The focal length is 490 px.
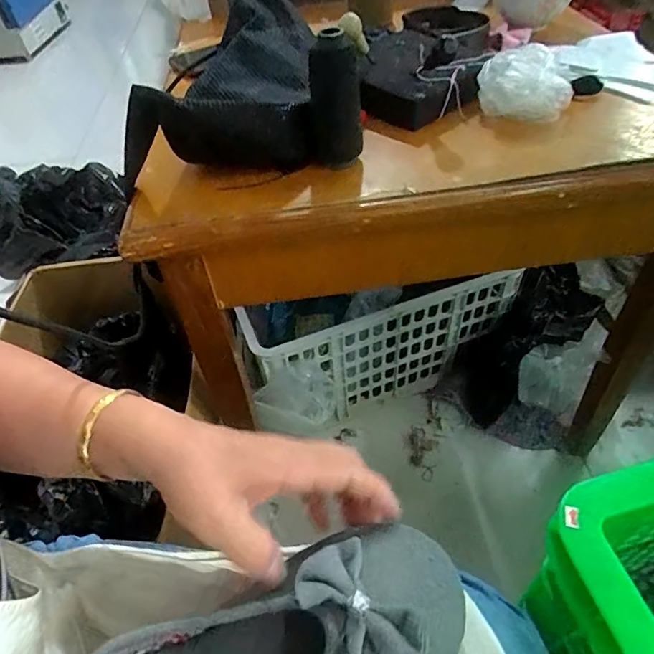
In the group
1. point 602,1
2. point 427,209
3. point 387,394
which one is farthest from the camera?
point 602,1

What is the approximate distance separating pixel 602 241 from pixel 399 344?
0.403 metres

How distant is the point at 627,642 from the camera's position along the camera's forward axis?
24.2cm

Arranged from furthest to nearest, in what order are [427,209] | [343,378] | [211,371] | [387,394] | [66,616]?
[387,394], [343,378], [211,371], [427,209], [66,616]

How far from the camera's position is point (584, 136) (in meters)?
0.490

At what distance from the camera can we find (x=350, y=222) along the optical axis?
1.423ft

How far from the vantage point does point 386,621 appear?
0.241 meters

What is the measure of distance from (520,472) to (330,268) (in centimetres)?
59.5

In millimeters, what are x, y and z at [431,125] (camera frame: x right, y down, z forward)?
(109, -209, 506)

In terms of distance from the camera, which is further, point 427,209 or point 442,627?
point 427,209

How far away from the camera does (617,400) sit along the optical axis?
2.460 feet

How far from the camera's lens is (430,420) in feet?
3.017

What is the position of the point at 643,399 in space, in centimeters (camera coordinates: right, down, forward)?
(60.9, 14.0, 93.4)

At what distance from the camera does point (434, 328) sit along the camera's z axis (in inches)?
33.74

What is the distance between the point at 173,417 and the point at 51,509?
0.906 feet

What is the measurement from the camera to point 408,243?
466 mm

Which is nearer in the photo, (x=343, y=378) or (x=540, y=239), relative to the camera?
(x=540, y=239)

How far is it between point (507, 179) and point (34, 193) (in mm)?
1403

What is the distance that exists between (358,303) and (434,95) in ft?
1.340

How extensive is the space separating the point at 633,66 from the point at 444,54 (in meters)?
0.326

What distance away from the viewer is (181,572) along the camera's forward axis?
346 millimetres

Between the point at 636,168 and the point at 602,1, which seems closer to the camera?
the point at 636,168

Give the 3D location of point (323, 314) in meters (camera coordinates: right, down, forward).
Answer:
(-0.005, -0.021, 0.806)
